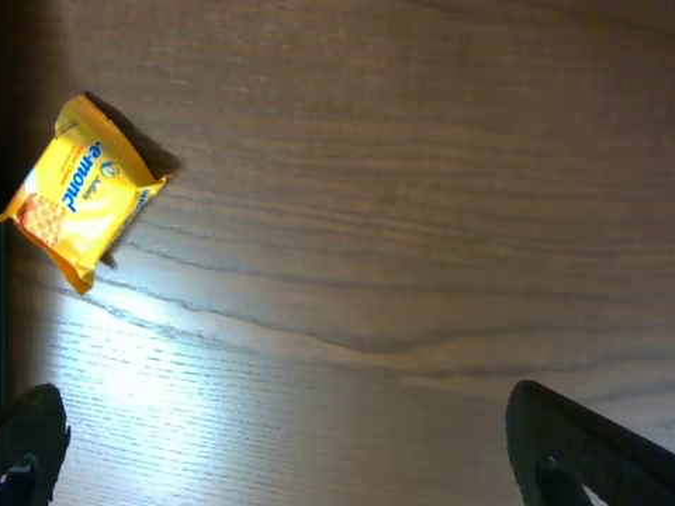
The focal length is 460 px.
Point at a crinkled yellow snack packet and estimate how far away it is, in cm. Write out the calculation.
Position in the image: (90, 184)
Edge pixels: (41, 246), (121, 134)
Apparent size = √((121 - 41)² + (246 - 134)²) = 138 px
Actual size ≈ 6.9 cm
Distance = focal length · actual size / apparent size = 460 · 6.9 / 138 = 23.0 cm
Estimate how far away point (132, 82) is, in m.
0.229
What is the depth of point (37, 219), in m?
0.226
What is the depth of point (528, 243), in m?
0.231
